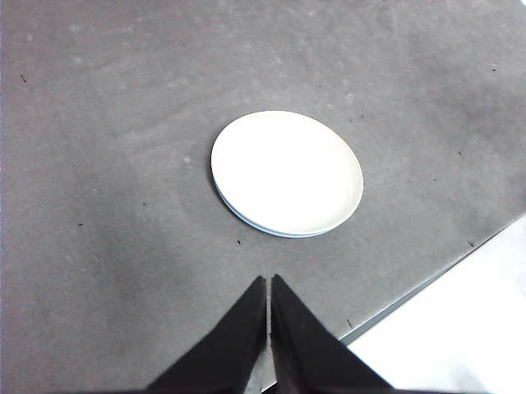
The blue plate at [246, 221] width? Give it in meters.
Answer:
0.208 meters
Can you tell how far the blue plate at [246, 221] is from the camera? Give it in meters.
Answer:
0.465 meters
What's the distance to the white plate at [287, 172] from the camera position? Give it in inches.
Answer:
20.0 inches
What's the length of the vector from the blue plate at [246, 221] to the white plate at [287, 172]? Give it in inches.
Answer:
3.7 inches
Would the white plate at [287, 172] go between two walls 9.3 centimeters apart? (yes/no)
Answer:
no
